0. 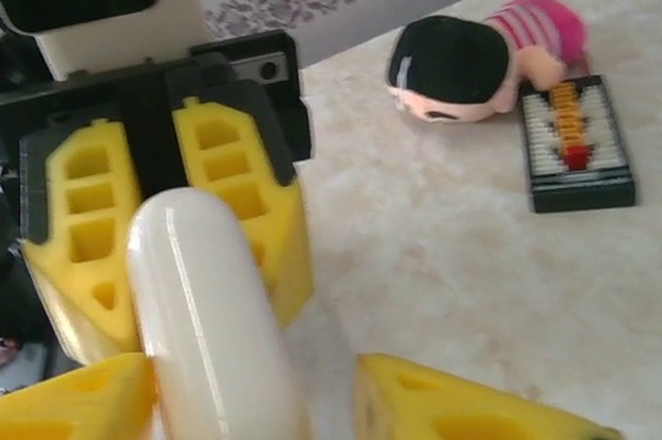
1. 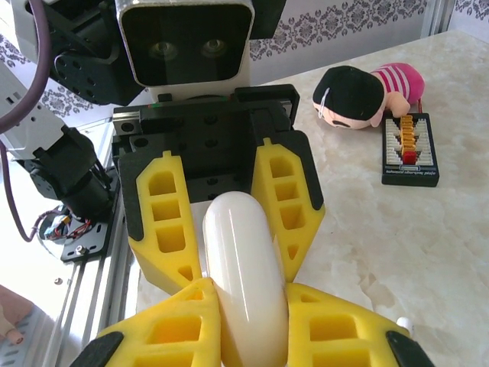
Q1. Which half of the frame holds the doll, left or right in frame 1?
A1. right

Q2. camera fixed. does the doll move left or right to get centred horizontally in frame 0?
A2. left

